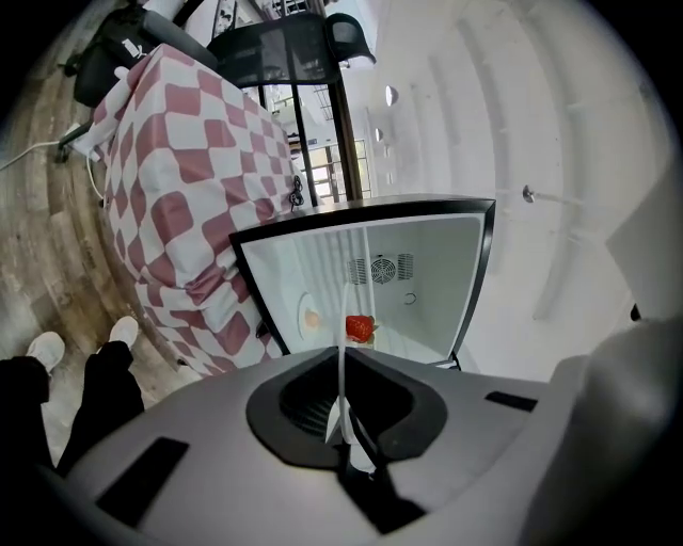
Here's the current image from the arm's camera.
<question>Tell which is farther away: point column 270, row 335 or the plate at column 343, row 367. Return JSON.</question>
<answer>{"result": "point column 270, row 335"}</answer>
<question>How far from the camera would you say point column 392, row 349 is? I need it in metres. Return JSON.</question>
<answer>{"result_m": 0.418}</answer>
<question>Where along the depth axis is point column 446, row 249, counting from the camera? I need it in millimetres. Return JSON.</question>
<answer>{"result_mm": 310}</answer>
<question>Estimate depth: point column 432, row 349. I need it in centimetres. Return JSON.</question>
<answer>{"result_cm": 38.2}</answer>
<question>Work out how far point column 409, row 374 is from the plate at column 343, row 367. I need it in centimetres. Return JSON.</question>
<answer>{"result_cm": 4.8}</answer>
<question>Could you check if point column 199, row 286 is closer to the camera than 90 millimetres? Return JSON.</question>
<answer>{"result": false}</answer>
